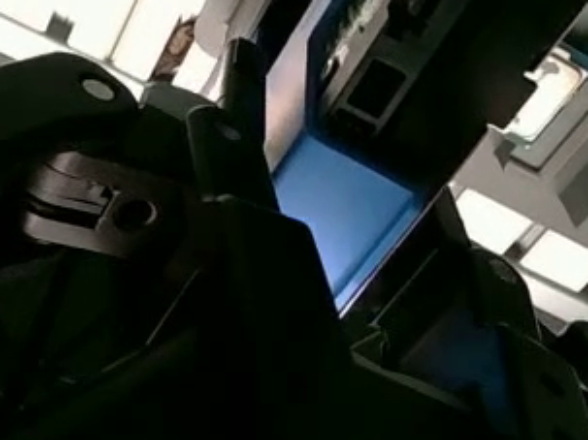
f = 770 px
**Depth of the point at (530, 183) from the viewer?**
Close to 0.287 meters.

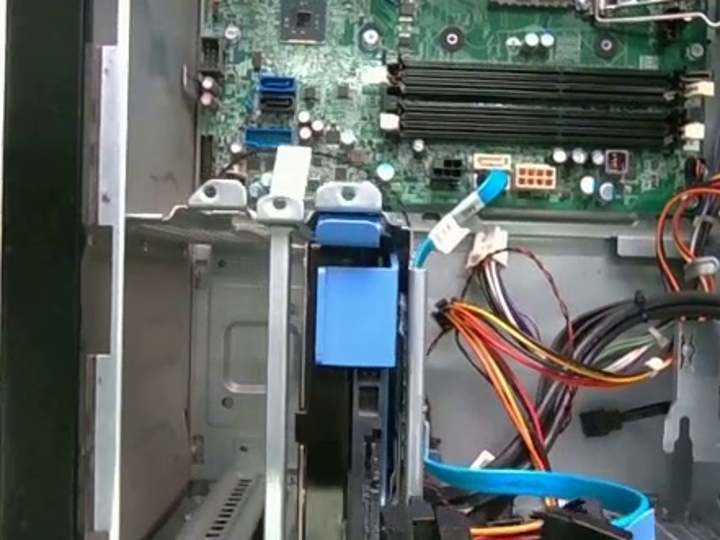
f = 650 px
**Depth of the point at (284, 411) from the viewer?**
Close to 0.174 meters.

